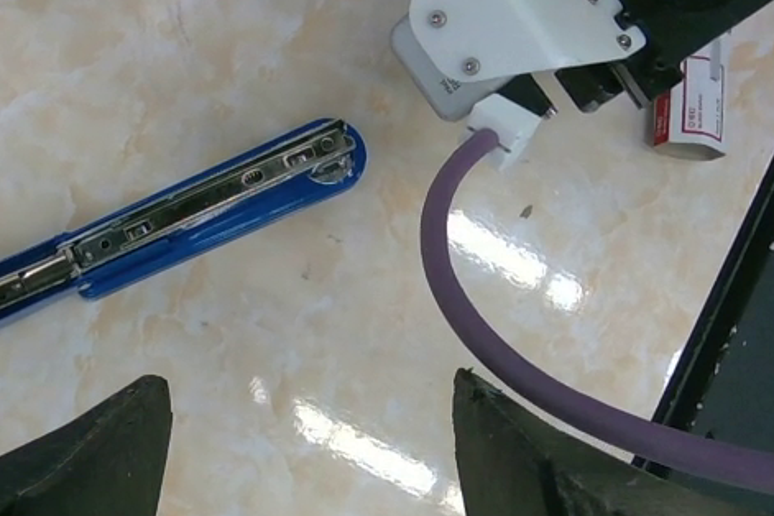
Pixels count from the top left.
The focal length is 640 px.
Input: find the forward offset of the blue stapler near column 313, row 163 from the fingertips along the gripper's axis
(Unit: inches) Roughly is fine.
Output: 6 inches
